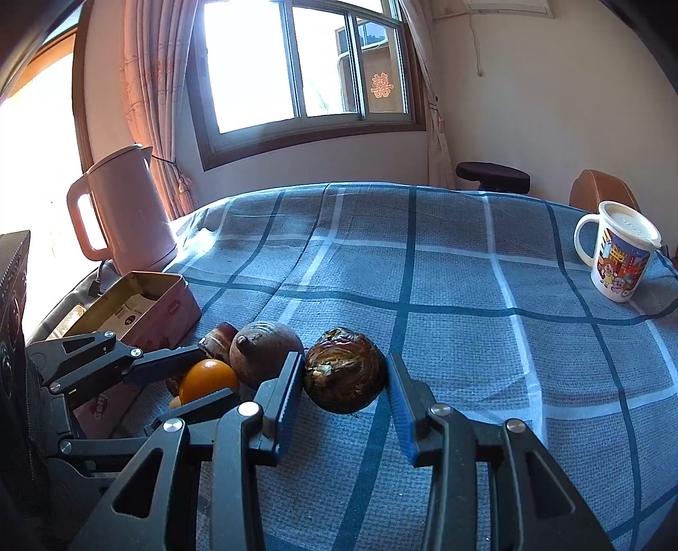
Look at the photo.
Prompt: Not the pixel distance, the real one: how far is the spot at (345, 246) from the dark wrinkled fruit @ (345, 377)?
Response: approx. 236 millimetres

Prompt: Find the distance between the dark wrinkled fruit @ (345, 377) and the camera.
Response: approx. 101 millimetres

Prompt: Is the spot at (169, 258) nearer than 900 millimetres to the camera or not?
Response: yep

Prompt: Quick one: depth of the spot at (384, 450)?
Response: approx. 128 millimetres

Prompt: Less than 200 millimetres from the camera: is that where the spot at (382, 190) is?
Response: nope

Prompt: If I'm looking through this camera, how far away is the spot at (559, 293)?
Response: approx. 208 millimetres

